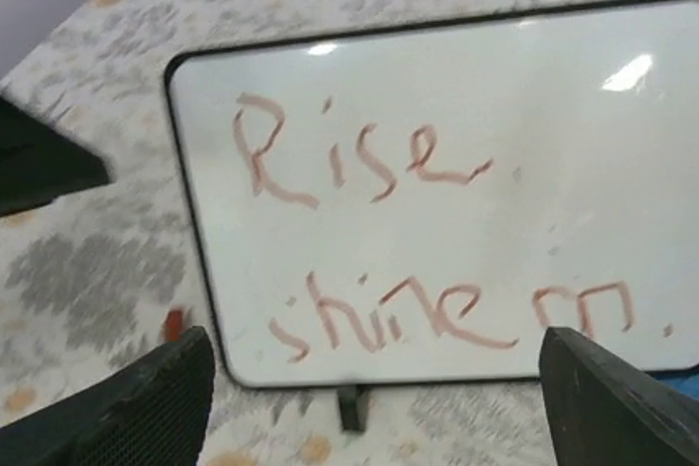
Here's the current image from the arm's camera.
viewer distance to the board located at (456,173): 38.6 centimetres.
L/R of the board w.r.t. gripper: Right.
